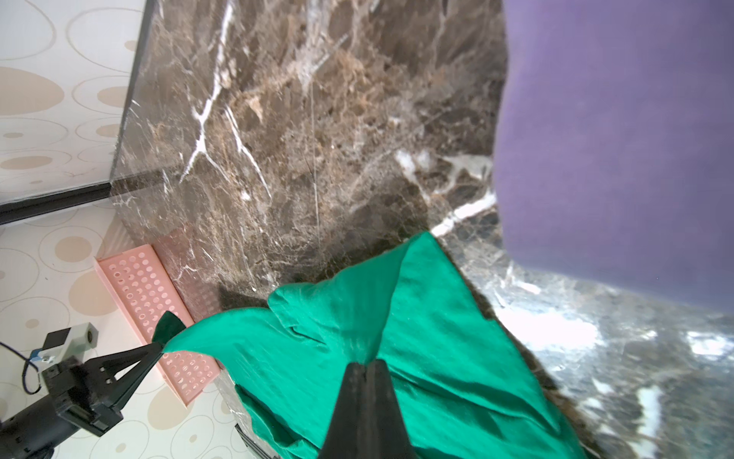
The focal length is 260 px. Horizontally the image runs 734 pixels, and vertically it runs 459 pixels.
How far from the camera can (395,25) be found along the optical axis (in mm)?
104

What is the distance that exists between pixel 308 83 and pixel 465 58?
0.274ft

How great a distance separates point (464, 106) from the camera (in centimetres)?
10.0

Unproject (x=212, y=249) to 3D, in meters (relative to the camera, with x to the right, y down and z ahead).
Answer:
(-0.194, 0.025, 0.326)

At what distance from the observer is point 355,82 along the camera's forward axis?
0.405 ft

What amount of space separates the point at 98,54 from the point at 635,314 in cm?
48.1

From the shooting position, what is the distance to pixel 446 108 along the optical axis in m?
0.10

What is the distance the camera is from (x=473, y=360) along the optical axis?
0.455ft

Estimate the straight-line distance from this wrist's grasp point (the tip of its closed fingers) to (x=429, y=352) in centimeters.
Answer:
7.5

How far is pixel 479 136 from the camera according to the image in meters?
0.10

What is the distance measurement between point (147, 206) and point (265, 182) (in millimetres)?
376

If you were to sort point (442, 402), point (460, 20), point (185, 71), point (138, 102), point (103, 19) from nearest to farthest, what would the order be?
point (460, 20) < point (442, 402) < point (185, 71) < point (103, 19) < point (138, 102)

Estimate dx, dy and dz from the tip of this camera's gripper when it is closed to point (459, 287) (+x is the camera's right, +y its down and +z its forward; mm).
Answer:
(46, -23, 34)

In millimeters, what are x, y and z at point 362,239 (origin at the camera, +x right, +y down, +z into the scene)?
(-2, 6, 161)

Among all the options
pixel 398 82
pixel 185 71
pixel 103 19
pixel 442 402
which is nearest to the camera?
pixel 398 82

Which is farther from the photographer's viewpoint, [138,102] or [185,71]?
[138,102]

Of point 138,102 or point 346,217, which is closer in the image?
point 346,217

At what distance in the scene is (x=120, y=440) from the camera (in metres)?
0.62

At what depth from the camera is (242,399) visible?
1.664ft

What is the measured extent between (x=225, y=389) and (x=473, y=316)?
0.76 metres

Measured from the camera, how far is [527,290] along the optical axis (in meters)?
0.11

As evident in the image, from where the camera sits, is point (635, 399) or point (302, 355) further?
point (302, 355)

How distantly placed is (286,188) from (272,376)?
0.30m

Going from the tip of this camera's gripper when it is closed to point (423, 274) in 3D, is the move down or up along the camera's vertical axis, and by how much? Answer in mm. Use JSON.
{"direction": "up", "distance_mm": 27}

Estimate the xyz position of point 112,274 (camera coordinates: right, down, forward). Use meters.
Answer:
(-0.472, 0.080, 0.478)

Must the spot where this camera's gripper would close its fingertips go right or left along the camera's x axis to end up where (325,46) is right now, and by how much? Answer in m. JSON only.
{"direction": "left", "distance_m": 0.021}

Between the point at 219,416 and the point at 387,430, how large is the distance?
97.0 cm
